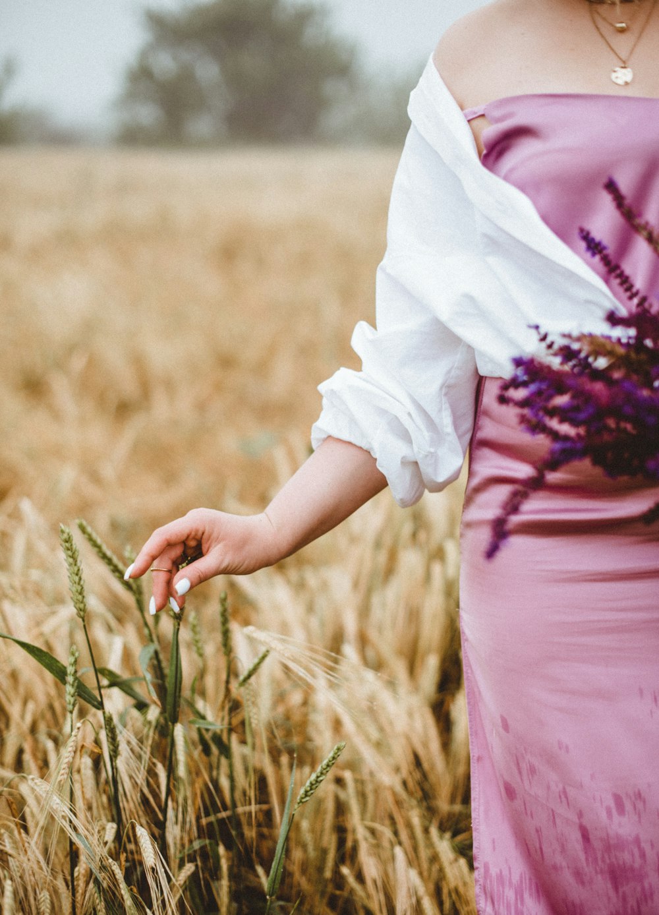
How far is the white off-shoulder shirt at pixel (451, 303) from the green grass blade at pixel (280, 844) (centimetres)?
58.2 cm
